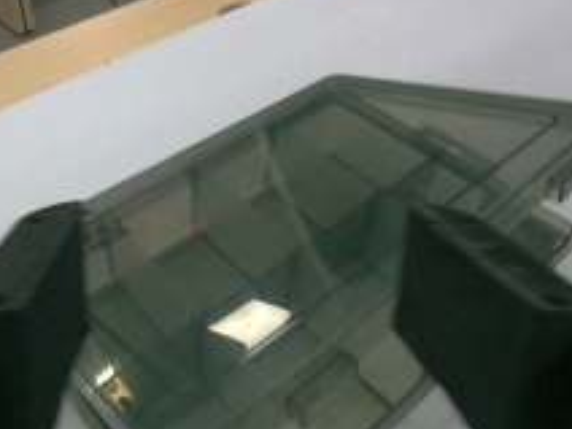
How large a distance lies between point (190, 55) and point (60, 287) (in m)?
0.347

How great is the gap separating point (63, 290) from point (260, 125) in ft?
0.686

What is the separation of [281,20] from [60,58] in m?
0.173

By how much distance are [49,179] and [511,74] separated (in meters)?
0.318

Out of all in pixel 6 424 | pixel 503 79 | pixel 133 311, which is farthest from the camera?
pixel 503 79

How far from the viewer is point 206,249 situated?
26.2 centimetres

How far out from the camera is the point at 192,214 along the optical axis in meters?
0.266

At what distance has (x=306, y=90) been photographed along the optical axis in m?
0.310

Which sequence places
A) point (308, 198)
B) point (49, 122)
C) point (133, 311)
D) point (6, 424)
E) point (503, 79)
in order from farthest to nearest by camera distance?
1. point (503, 79)
2. point (49, 122)
3. point (308, 198)
4. point (133, 311)
5. point (6, 424)

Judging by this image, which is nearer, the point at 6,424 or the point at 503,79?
the point at 6,424

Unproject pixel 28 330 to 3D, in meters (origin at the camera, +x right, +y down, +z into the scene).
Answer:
(-0.033, 0.015, 0.072)

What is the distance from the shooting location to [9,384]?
7.1cm

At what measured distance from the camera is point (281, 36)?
437mm

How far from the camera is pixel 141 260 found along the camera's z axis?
254 millimetres

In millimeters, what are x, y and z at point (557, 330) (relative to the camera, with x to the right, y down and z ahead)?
(31, 13, 73)

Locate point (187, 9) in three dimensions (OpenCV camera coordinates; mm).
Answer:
(-85, -176, 493)

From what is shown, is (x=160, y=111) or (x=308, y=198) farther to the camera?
(x=160, y=111)

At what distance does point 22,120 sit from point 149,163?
8.9cm

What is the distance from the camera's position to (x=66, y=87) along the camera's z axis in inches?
14.33

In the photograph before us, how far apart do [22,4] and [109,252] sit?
1604mm

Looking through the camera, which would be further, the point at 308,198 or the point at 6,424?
the point at 308,198

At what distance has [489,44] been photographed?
45.9cm

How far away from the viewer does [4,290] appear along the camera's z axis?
74 mm
